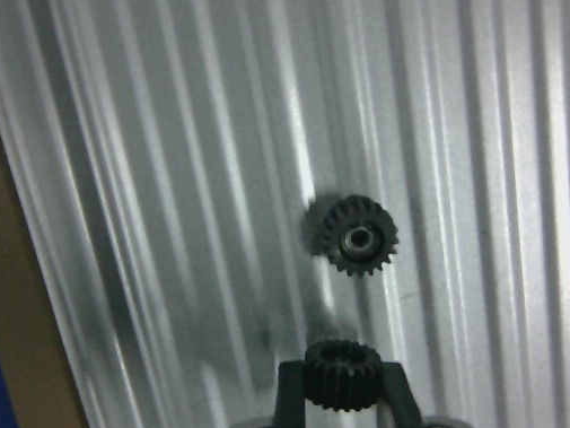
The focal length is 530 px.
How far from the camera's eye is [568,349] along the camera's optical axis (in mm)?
172

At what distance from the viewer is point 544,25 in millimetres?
148

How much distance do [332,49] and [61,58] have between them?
7.4 cm

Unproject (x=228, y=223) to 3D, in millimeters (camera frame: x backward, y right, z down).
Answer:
(-156, -17, 3)

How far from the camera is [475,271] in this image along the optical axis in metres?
0.16

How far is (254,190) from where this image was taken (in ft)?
0.51

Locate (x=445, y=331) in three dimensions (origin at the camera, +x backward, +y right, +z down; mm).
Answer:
(-168, 52, 38)

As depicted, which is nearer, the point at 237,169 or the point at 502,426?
the point at 237,169

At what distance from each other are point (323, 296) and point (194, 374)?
0.05 m

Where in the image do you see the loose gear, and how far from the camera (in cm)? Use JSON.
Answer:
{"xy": [357, 234], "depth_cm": 15.0}

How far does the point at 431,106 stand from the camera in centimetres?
15.2

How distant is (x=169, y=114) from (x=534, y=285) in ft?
0.41

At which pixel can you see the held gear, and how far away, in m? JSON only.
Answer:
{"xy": [345, 372], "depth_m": 0.139}

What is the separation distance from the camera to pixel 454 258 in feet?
0.53

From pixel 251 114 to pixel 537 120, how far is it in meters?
0.09

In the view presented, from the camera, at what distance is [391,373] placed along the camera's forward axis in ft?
0.47

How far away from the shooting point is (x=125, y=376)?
0.541 ft

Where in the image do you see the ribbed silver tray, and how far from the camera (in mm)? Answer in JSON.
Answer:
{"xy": [141, 162], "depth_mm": 151}

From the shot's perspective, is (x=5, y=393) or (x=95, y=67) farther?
(x=5, y=393)
